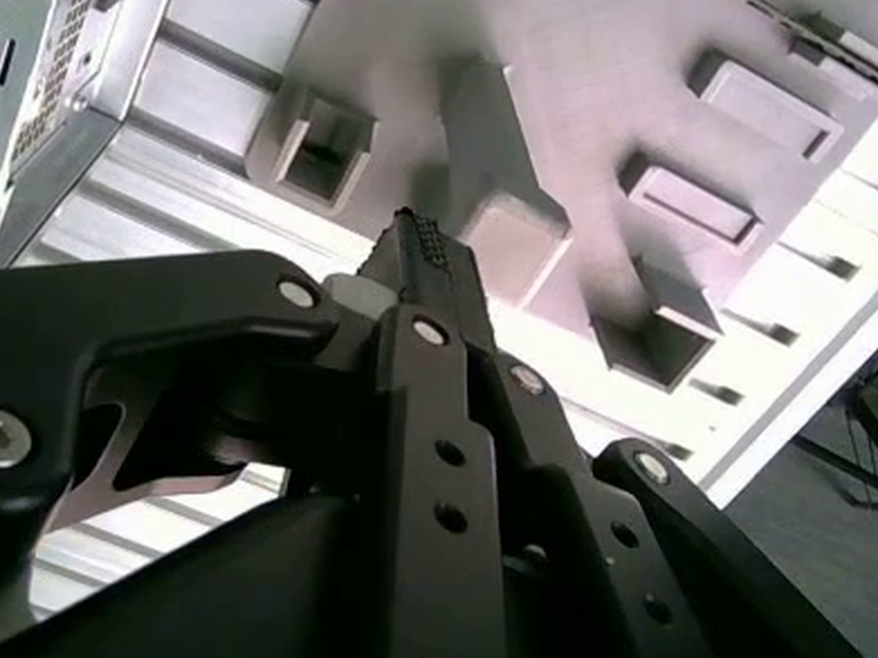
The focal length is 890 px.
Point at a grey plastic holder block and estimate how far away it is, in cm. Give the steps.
Pixel: (721, 84)
Endpoints: (696, 67), (831, 148)
Span in the image = sqrt((831 - 696)^2 + (148 - 67)^2) = 157 px
True span: about 6.3 cm
Distance from the camera = focal length * true span / span in the image = 890 * 6.3 / 157 = 35.7 cm
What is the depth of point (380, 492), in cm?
8.7
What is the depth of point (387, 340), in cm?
11.6
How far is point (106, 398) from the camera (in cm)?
9.6
